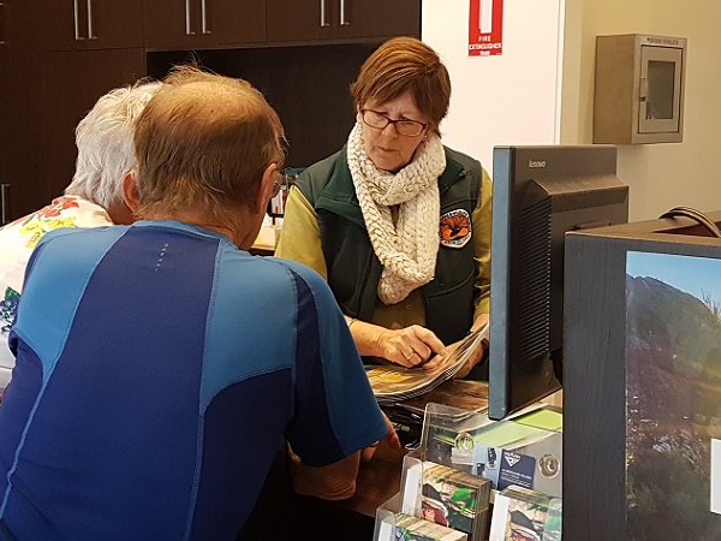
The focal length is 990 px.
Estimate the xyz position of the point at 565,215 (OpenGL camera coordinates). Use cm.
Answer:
(28, 7, -133)

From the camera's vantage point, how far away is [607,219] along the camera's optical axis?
4.91 ft

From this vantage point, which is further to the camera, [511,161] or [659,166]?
[659,166]

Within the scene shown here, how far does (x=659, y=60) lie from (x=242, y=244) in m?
2.32

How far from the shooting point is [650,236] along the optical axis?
3.33 ft

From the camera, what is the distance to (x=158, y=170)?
1.44m

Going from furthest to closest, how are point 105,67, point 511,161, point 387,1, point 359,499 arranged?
point 105,67 → point 387,1 → point 359,499 → point 511,161

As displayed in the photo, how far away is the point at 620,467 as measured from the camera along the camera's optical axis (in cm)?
102

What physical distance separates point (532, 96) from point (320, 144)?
1.87 metres

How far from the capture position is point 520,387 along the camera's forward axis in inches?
50.6

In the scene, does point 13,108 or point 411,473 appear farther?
point 13,108

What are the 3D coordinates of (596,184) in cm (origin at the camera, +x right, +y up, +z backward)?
(35, 13, -147)

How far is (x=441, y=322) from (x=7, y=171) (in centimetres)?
385

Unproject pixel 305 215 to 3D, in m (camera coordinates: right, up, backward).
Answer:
(-0.13, 0.13, -2.34)

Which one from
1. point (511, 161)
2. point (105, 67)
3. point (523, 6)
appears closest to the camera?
point (511, 161)

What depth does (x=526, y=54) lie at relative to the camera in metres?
3.31

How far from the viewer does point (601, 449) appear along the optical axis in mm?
1037

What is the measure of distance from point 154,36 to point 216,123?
3.58 m

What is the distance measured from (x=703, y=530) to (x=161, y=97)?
95 centimetres

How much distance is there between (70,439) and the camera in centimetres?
132

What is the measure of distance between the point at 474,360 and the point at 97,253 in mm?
859

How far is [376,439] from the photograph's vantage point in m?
1.51

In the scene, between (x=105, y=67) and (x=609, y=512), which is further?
(x=105, y=67)
